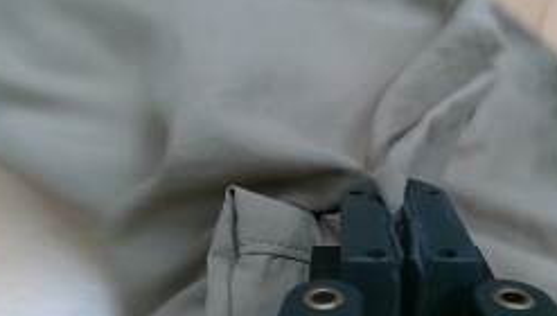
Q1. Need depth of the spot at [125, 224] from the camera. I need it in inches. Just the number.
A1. 7.5

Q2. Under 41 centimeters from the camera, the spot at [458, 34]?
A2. Yes.

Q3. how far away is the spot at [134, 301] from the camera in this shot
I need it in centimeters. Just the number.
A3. 18.2

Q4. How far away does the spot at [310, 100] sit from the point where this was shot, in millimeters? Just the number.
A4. 222

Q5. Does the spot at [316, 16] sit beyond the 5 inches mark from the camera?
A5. Yes.

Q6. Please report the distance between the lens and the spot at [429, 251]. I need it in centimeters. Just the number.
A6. 8.0

